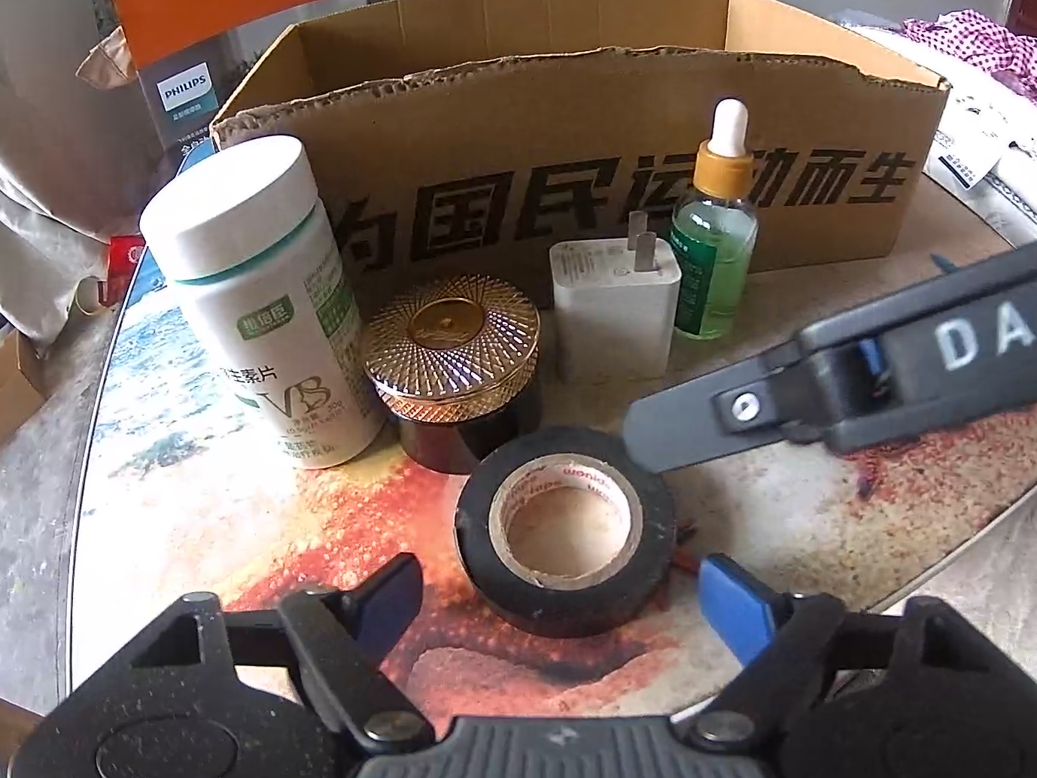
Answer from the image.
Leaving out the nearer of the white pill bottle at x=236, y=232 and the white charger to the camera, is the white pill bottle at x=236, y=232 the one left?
No.
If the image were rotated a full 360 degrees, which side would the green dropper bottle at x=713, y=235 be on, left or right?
Right.
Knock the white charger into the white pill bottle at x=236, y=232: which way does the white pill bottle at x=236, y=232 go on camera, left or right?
Left.
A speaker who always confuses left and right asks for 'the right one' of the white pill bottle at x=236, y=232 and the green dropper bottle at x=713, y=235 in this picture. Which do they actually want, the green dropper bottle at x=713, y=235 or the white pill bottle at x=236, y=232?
The white pill bottle.
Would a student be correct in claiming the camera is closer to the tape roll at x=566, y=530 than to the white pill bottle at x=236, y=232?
No.
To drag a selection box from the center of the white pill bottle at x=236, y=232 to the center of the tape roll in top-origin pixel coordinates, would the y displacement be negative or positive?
Positive.
